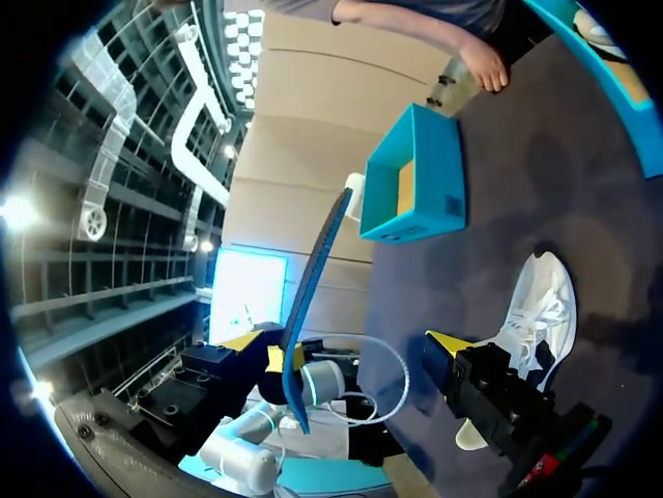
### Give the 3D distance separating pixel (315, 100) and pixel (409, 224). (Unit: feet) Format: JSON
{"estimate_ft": 6.7}

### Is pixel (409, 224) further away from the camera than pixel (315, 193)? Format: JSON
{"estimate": false}

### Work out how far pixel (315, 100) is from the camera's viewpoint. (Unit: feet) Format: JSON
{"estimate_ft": 5.9}

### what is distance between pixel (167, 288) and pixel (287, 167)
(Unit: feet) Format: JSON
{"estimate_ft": 18.0}

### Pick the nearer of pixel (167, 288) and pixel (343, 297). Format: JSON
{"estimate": "pixel (343, 297)"}

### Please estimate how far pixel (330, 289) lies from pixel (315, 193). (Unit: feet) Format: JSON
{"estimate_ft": 3.1}

